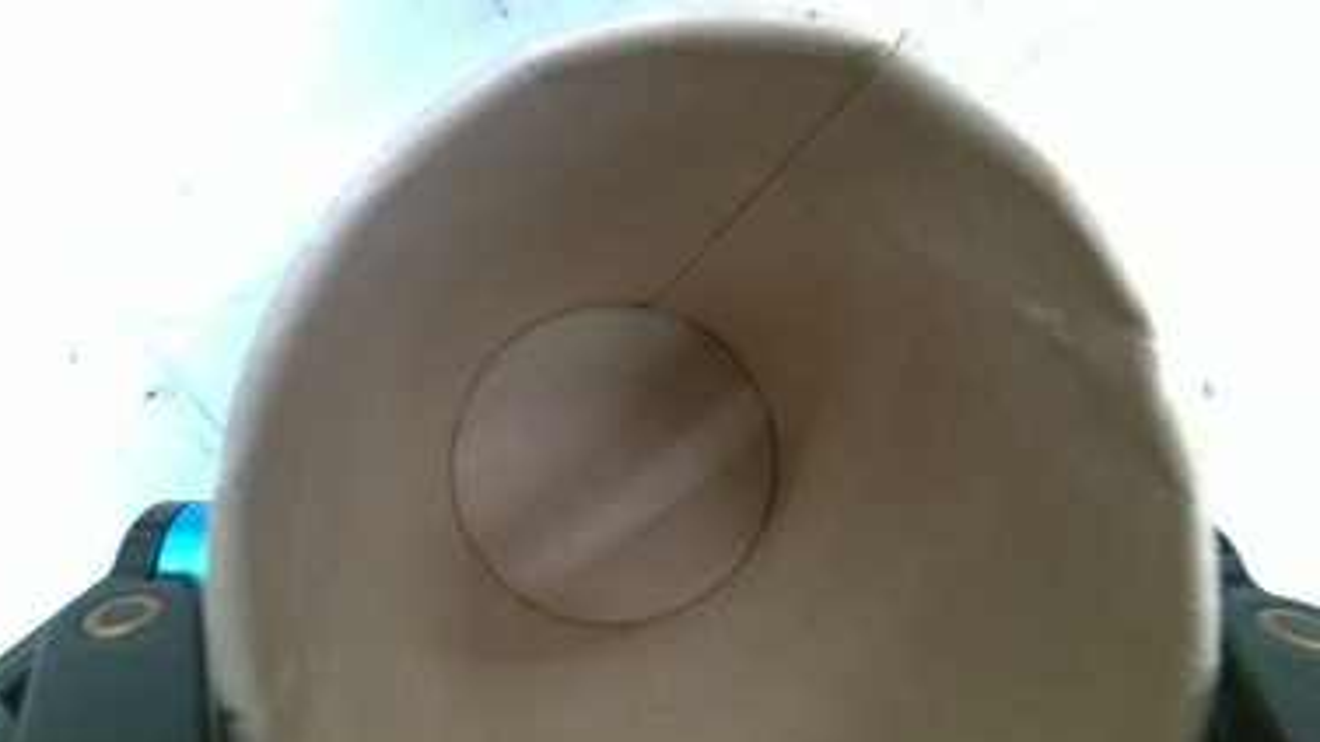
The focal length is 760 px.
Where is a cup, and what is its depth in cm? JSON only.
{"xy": [712, 509], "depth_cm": 11.9}
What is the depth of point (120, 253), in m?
0.119
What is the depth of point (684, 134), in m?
0.061
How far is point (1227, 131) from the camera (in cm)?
13.5
